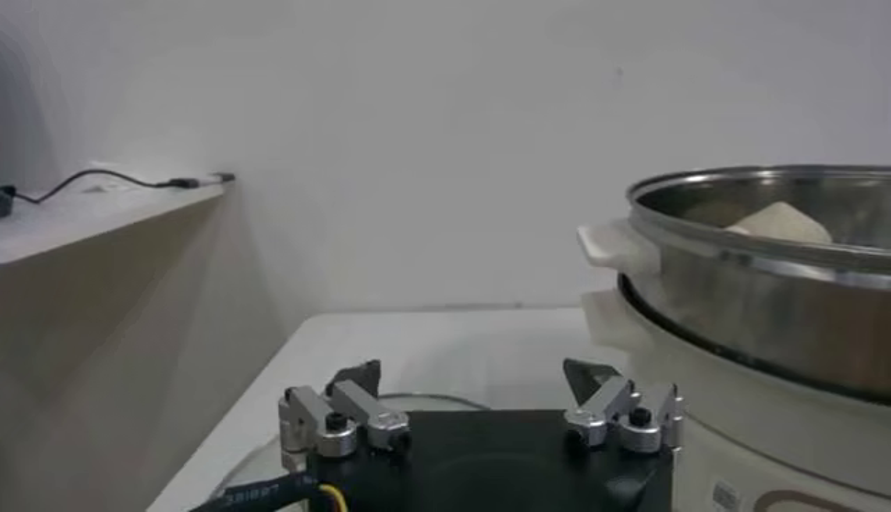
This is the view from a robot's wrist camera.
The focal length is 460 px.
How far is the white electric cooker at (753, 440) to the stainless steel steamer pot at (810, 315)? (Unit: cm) Around 8.4 cm.
